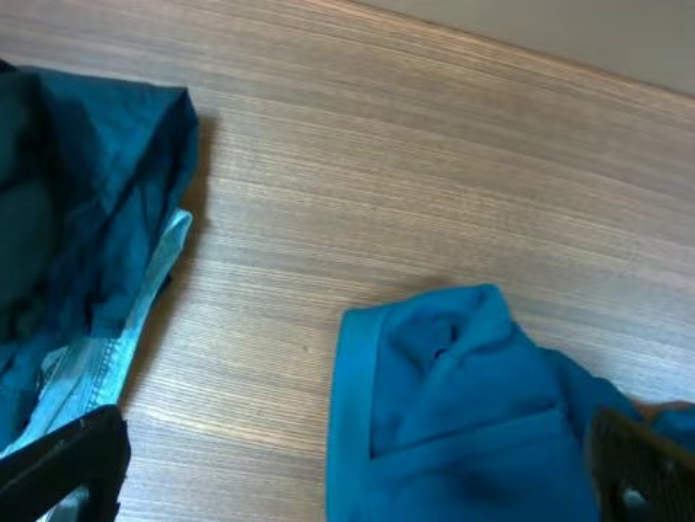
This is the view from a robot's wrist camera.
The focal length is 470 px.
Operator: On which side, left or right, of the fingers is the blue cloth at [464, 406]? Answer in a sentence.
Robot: To center on the blue cloth at [464, 406], the arm must translate right.
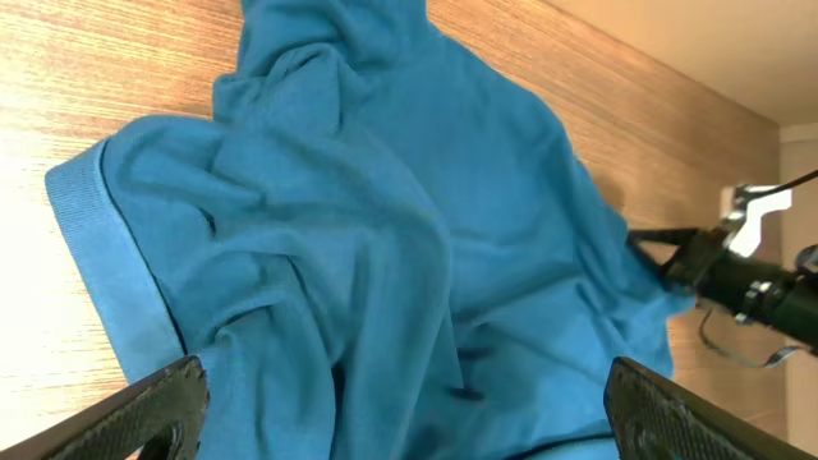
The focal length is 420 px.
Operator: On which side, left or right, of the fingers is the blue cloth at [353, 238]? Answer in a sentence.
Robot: To center on the blue cloth at [353, 238], the arm must translate left.
